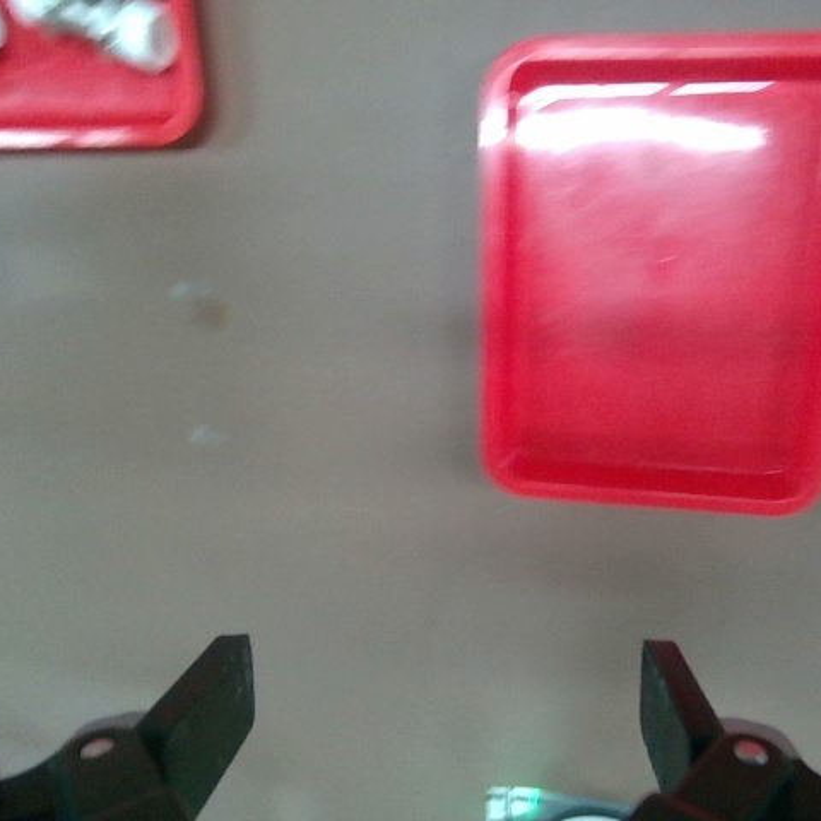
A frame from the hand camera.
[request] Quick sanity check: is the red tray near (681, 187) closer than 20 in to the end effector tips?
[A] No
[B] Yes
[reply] [B] Yes
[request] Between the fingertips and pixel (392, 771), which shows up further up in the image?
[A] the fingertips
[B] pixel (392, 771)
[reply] [A] the fingertips
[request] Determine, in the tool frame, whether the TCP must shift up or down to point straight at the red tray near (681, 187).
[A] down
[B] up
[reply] [B] up
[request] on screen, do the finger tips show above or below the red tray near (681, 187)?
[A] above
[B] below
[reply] [B] below
